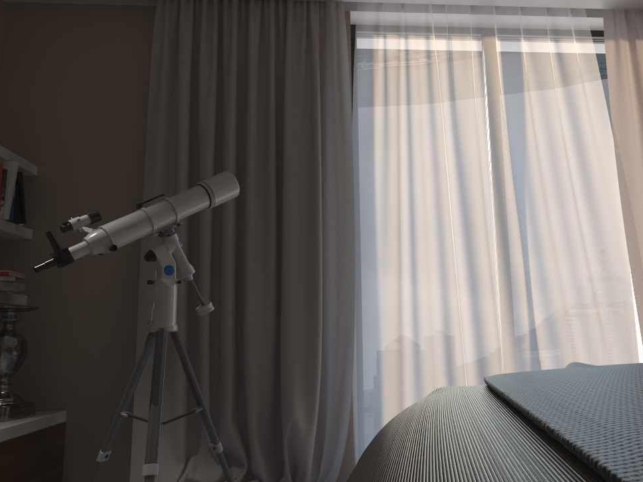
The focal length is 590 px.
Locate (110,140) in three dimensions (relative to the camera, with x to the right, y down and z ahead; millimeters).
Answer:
(-1083, -525, 3188)

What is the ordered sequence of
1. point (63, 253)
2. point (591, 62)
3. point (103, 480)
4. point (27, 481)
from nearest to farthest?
point (63, 253), point (27, 481), point (103, 480), point (591, 62)

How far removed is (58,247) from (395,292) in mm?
1526

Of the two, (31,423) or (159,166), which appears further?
(159,166)

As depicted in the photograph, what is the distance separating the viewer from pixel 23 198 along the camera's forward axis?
2955 millimetres

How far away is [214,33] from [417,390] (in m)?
2.12

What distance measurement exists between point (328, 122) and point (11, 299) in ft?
5.65

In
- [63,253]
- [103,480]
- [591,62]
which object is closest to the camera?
[63,253]

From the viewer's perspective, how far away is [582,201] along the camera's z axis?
3.08 m

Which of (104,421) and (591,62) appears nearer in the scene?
(104,421)

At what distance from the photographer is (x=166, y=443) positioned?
2742mm

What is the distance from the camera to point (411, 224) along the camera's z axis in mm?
3053

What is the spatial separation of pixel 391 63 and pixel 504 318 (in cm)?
148

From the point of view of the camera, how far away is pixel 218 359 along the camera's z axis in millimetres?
2863

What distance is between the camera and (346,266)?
115 inches

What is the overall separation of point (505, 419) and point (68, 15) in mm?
3359

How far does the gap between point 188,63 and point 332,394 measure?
5.97ft

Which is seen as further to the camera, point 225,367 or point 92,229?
point 225,367

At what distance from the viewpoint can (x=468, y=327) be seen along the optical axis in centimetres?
299

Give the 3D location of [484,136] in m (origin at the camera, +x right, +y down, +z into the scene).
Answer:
(0.89, -0.57, 3.15)

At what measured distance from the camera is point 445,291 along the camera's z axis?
2941 mm

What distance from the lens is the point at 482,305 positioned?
291cm

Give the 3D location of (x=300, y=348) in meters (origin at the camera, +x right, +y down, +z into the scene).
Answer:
(-0.09, 0.50, 2.76)
